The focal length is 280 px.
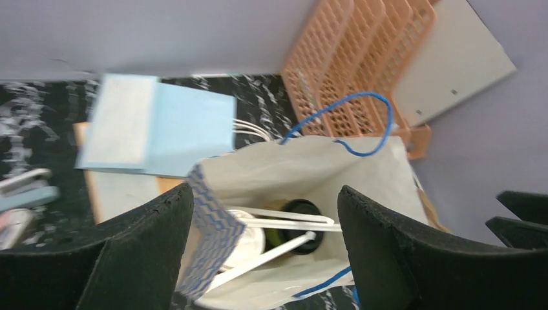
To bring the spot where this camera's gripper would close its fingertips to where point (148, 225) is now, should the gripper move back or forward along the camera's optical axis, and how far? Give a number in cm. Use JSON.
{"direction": "back", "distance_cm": 5.5}

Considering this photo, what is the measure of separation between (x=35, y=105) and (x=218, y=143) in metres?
0.325

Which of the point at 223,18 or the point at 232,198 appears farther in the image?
the point at 223,18

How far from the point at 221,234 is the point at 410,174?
0.253 metres

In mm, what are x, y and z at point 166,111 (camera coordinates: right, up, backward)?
(-205, 93, -558)

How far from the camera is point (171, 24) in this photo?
513mm

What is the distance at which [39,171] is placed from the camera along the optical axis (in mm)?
427

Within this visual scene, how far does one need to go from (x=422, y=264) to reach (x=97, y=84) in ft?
2.062

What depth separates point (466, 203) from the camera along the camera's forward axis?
702 mm

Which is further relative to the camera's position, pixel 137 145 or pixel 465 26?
pixel 465 26

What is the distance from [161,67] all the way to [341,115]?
428mm

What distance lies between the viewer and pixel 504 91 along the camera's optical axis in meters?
0.596

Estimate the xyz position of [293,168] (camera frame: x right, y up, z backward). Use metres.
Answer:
(0.034, -0.016, -0.396)

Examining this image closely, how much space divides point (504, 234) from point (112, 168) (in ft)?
1.720

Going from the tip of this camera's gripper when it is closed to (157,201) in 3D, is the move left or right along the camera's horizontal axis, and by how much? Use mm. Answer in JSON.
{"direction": "left", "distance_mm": 44}

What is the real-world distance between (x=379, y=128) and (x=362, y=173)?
12.05 inches

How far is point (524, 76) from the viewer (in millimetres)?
564

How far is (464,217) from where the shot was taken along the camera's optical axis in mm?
711

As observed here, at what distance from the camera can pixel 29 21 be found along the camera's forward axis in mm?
428

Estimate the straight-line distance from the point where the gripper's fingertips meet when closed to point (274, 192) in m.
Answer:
0.322

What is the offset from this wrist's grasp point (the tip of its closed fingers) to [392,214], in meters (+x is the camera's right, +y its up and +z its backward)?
(0.048, -0.003, 0.047)

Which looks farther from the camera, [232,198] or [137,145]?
[137,145]

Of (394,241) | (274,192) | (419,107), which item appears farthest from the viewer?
(419,107)

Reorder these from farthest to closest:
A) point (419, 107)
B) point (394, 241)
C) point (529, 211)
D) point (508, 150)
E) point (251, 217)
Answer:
point (419, 107), point (508, 150), point (251, 217), point (529, 211), point (394, 241)

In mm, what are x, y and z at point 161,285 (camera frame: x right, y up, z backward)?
(-42, -49, -107)

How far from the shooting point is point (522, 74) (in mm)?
566

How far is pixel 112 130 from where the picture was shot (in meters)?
0.498
